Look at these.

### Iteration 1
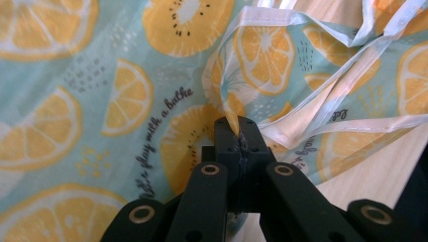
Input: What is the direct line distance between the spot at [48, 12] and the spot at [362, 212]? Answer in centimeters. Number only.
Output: 15.1
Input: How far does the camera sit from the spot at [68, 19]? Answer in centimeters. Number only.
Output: 10.1

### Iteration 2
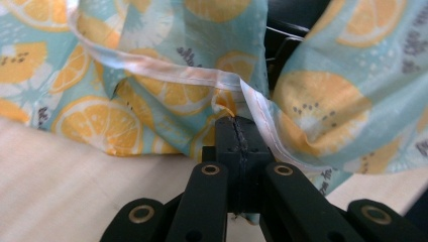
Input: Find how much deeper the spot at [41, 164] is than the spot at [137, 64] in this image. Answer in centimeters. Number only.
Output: 2.2
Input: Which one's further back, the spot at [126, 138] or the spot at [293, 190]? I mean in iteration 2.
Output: spot at [126, 138]
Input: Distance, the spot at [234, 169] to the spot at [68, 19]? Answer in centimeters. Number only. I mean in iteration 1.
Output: 10.1

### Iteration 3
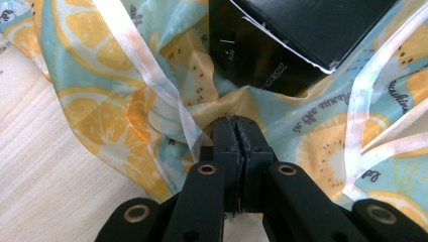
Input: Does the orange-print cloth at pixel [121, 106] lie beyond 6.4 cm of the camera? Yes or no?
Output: yes
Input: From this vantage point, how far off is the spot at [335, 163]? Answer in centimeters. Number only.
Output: 9.8
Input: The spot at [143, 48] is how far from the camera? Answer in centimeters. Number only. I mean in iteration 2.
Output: 13.2
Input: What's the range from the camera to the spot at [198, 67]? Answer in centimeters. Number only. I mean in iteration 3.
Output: 9.5
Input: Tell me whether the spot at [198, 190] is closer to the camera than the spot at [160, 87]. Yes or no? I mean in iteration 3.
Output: yes
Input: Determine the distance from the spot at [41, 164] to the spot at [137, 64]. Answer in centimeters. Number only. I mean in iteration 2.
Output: 9.1
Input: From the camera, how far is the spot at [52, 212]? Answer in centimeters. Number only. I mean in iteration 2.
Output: 13.0
